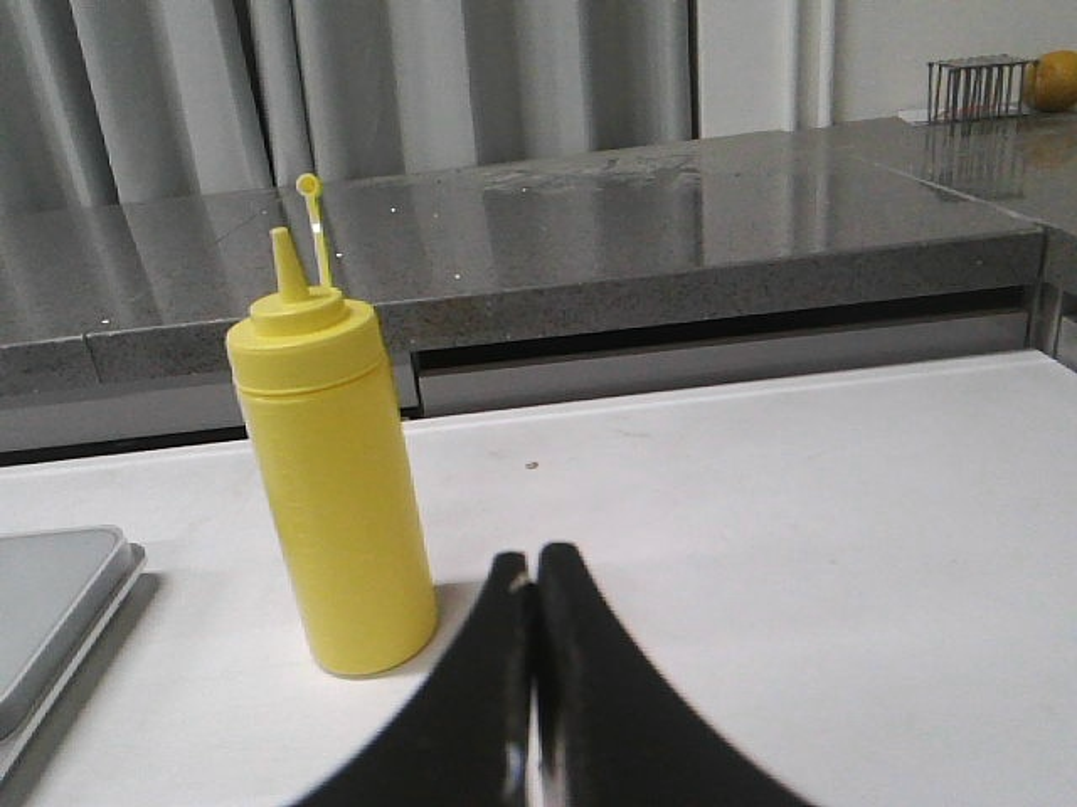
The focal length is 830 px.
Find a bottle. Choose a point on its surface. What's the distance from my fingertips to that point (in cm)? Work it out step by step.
Where the fingertips would meet: pixel (554, 611), depth ≈ 11.7 cm
Bottle: pixel (337, 488), depth ≈ 33.6 cm
Forward = object depth - fingertip depth = 33.6 - 11.7 = 21.9 cm
Right of the fingertips ≈ -8.2 cm
Down from the fingertips ≈ 1.0 cm
Distance = √(forward² + right² + down²) = √(21.9² + (-8.2)² + 1.0²) = 23.4 cm
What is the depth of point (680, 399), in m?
0.607
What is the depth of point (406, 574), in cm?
37.0
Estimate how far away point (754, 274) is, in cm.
58.0
